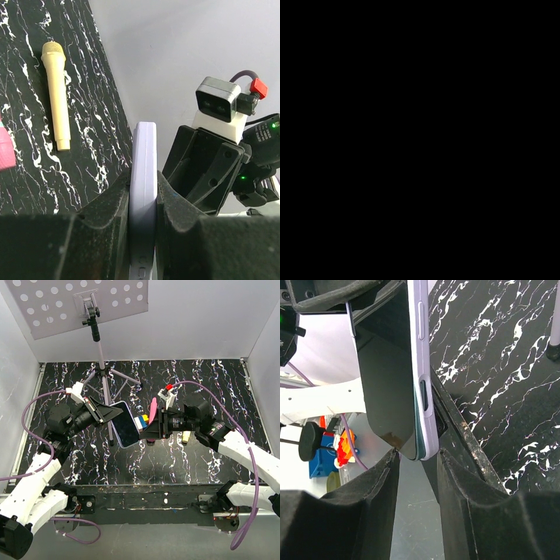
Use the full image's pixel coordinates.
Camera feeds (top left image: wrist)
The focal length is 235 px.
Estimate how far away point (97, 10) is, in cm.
80.7
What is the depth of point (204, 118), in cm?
27.7
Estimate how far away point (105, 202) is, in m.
0.090
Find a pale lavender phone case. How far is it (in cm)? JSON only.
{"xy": [143, 167], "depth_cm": 11.4}
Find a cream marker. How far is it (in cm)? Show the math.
Pixel: (57, 95)
Opposite edges: (50, 41), (68, 150)
Span in the image = √((68 - 50)² + (150 - 41)²) = 110 px
Actual span ≈ 23.3 cm
Distance = focal length × actual span / span in the image = 235 × 23.3 / 110 = 49.8 cm
